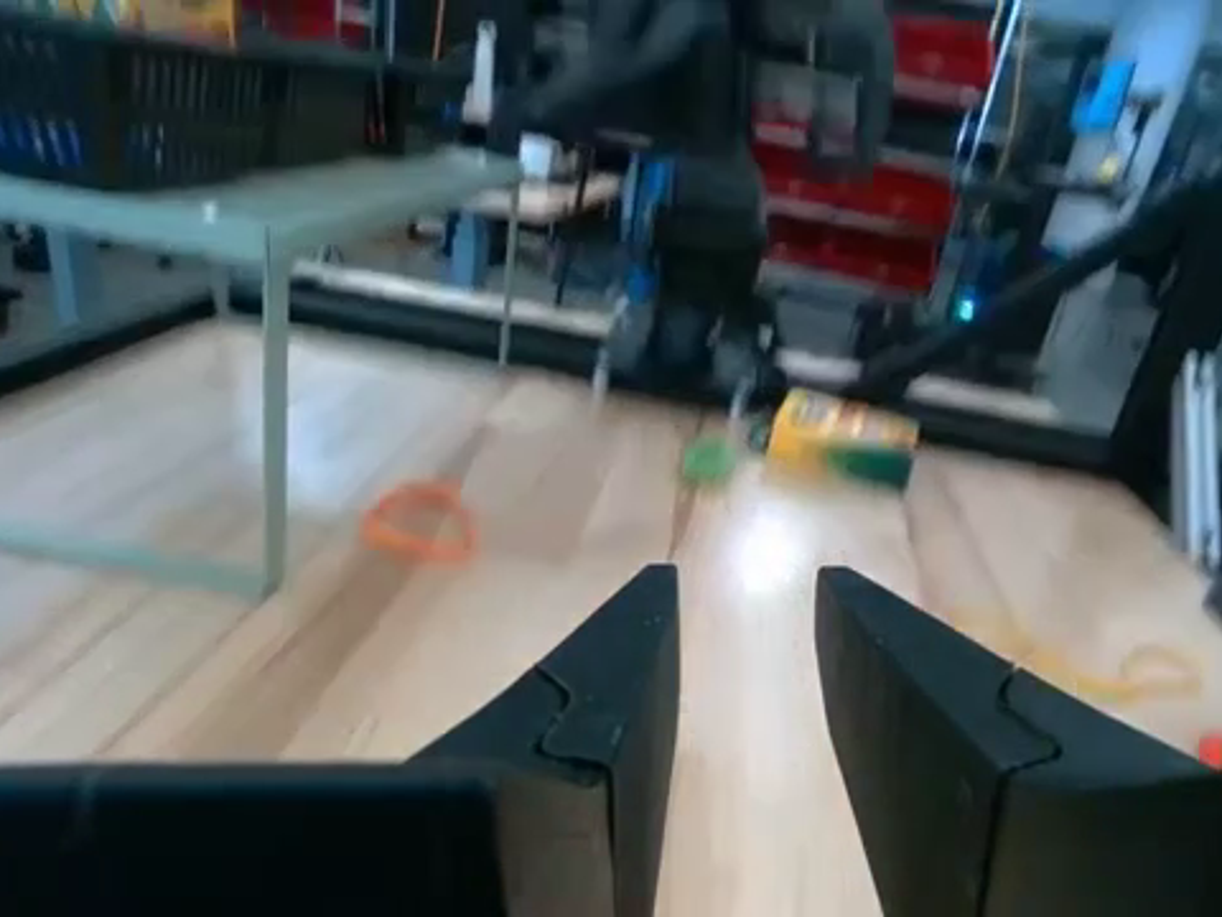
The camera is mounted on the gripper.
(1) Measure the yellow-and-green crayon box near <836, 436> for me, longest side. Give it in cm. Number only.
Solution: 9.3
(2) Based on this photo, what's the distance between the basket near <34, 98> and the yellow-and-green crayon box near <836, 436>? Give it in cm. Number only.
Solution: 44.2
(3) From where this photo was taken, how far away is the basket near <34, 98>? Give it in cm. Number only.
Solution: 27.1
